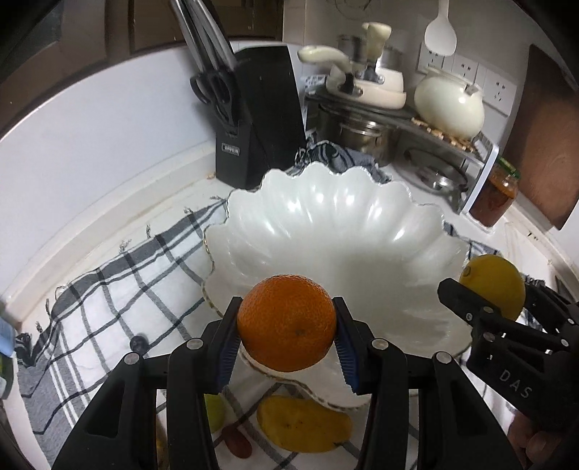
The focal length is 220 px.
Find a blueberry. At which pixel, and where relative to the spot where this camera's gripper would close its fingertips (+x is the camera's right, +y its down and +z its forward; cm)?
[138,342], offset (-15.5, 6.7, 4.8)

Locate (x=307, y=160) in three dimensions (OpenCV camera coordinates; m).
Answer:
(0.038, -0.157, 0.390)

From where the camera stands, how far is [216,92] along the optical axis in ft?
0.753

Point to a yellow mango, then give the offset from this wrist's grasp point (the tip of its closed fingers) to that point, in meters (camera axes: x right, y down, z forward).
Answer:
(304, 423), offset (0.013, 0.097, -0.005)

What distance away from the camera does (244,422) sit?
147 millimetres

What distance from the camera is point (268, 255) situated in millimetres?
256

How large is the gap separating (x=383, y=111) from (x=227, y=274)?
0.388 m

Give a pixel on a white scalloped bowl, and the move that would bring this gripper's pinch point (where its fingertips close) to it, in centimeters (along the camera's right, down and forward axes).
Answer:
(326, 217), offset (5.3, -7.3, 16.6)

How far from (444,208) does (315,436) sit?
446 mm

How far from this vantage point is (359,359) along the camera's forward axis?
0.222 ft

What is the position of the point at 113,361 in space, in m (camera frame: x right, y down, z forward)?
(-0.191, 0.128, 0.163)

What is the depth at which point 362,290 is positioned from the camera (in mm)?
237

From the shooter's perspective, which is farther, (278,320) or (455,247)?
(455,247)

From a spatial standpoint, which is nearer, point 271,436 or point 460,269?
point 271,436

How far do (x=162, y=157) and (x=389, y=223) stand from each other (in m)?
0.370

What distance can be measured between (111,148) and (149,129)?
0.222ft

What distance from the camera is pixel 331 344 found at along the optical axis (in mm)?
93

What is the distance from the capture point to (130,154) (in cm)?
25.9

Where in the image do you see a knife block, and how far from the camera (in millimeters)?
(261, 112), 268 millimeters

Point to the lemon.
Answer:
(494,286)

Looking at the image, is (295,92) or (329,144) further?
(329,144)

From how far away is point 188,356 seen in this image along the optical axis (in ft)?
0.214

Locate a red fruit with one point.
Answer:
(237,441)
